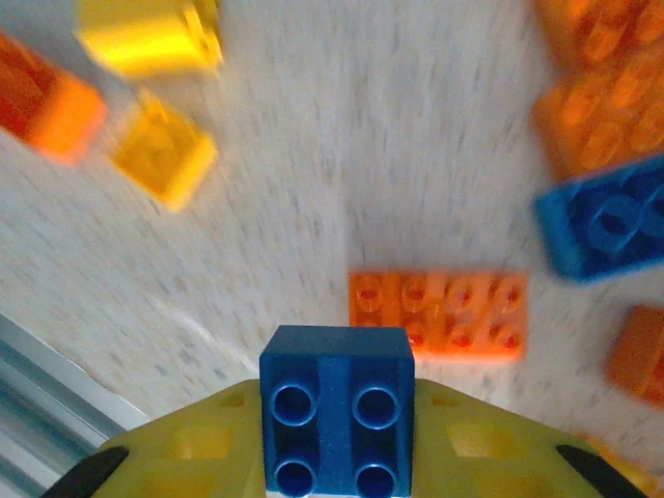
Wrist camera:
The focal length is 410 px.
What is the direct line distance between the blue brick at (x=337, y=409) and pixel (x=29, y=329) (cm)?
It's about 16.8cm.
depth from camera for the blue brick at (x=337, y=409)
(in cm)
Looks like 8.0cm.
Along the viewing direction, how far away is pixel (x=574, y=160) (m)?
Its depth is about 0.132m.
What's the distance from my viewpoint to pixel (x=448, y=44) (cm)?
Depth: 15.5cm.
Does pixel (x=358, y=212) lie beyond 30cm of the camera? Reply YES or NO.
NO
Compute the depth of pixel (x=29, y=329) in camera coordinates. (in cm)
Somewhere near 17.8cm.
